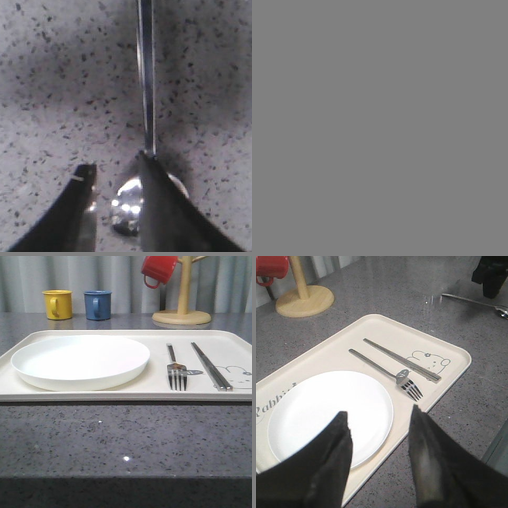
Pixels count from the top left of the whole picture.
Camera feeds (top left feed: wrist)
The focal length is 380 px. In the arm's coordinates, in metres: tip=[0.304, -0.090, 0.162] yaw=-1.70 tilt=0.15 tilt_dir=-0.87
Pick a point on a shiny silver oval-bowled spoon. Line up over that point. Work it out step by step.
Shiny silver oval-bowled spoon: pixel (144, 49)
Going straight down, the gripper lands at: (110, 132)
Offset right in the image ≈ 0.014 m
Offset up in the image ≈ 0.036 m
Image right, in the arm's axes = (cos(yaw), sin(yaw)) = (cos(-1.70), sin(-1.70)) = (-0.129, -0.992)
Image up, in the arm's axes = (-sin(yaw), cos(yaw)) = (0.992, -0.129)
Move = offset right * image right + offset up * image up = 0.014 * (-0.129, -0.992) + 0.036 * (0.992, -0.129) = (0.034, -0.019) m
Target = tip + move = (0.304, -0.090) + (0.034, -0.019) = (0.338, -0.109) m
Length of the move = sqrt(0.034^2 + (-0.019)^2) = 0.039 m
Lined up already (within 0.02 m)? 0.039 >= 0.02, so no
